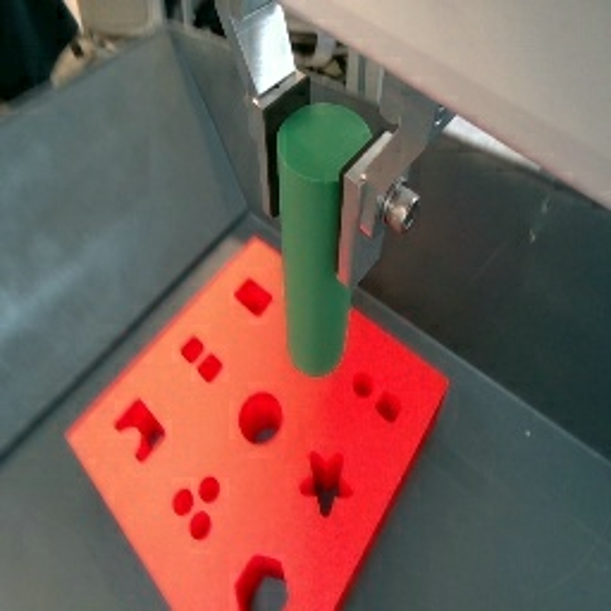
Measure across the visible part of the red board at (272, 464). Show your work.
Real span ≈ 23.3 cm
Endpoints: (134, 361), (370, 538)
Apparent span = √((370 − 134)² + (538 − 361)²) = 295 px
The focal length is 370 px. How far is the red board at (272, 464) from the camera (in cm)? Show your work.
Distance = focal length × real span / apparent span = 370 × 23.3 / 295 = 29.2 cm
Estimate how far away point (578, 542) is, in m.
0.287
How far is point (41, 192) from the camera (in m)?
0.390
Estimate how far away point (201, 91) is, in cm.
48.3
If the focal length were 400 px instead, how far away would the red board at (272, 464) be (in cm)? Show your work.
Distance = focal length × real span / apparent span = 400 × 23.3 / 295 = 31.6 cm
